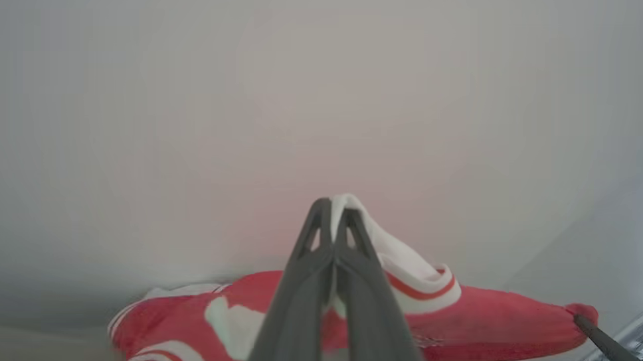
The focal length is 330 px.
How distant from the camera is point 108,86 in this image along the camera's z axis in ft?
0.964

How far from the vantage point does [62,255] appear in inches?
14.89

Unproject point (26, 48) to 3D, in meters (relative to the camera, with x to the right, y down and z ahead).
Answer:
(-0.251, -0.111, 0.266)

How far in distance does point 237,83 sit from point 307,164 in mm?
114

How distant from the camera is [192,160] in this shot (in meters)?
0.345

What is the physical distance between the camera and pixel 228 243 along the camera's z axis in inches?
16.09

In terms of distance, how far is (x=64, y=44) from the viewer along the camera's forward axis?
0.878 ft

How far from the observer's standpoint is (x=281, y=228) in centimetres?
41.1

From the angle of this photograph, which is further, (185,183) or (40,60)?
(185,183)

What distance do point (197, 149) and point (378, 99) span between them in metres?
0.195

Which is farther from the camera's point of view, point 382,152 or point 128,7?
point 382,152

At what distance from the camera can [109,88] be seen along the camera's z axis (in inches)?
11.61

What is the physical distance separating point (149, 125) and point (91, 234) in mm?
152

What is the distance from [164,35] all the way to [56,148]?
0.162m

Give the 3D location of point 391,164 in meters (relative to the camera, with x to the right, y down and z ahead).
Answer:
(0.081, -0.019, 0.381)

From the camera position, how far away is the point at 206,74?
0.292 m

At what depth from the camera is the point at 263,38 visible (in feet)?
0.930

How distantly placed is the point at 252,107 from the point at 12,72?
0.207 meters

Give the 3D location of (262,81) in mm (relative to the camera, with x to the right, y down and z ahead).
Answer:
(-57, -94, 304)

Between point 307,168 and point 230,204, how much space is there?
98 mm
